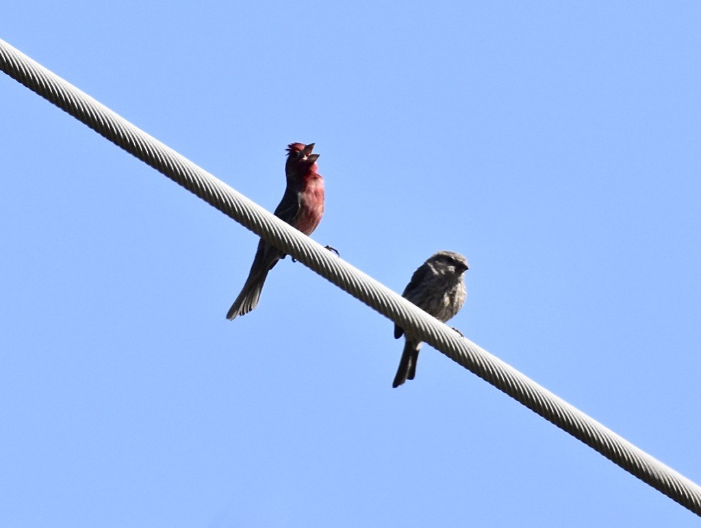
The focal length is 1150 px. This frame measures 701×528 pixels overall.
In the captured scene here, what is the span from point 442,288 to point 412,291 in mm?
319

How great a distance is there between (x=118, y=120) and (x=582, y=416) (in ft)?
8.81

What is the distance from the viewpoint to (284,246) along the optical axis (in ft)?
18.6

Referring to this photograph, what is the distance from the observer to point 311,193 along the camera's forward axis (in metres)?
11.0

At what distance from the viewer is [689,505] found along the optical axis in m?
5.92

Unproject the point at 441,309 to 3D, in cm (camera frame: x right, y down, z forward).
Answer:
(82, 41, 1041)

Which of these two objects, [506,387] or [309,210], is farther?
[309,210]

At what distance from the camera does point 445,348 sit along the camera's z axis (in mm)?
5887

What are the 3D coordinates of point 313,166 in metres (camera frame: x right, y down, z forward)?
(-0.36, -0.95, 11.20)

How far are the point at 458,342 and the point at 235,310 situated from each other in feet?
14.8

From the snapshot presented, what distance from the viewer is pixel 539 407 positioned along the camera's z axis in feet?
18.8

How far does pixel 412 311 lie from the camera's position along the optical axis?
5.89 metres

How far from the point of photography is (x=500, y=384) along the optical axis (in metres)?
5.81

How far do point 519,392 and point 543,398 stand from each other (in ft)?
0.41

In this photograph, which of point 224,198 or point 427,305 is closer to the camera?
point 224,198

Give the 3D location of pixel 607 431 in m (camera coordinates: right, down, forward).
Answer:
(1.30, 0.85, 5.85)

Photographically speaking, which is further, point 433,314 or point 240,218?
point 433,314

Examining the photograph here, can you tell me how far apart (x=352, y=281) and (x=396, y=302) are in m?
0.27

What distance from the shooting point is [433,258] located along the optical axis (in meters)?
10.6

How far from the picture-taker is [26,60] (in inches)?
199

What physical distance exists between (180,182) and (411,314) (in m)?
1.38
